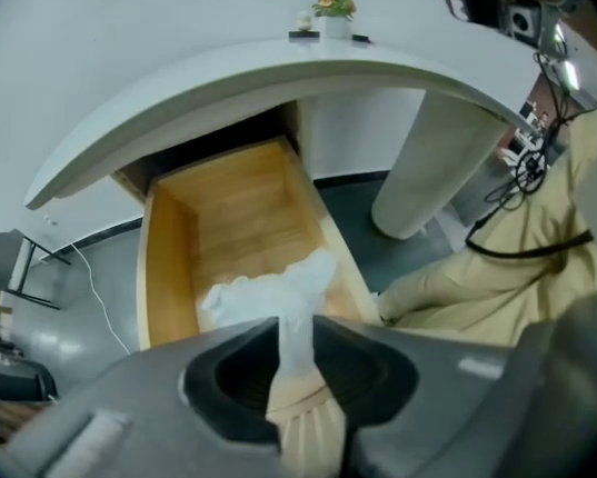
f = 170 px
The camera sees the point at (344,207) at a depth of 0.975 meters.
Comparing the point at (418,140) with the point at (360,195), the object at greater depth is the point at (360,195).
distance from the point at (425,168) to the point at (344,207) is roughly 0.526 meters
Between the point at (433,148) and the point at (419,200), the one lying at greater depth is the point at (419,200).
Depth-wise, of the point at (425,168) and the point at (331,361), the nearer is the point at (331,361).
A straight line from the point at (433,148) to the point at (331,361) would be 0.616 meters long.
The distance from the point at (419,200) to the point at (360,195) is 0.463 meters.
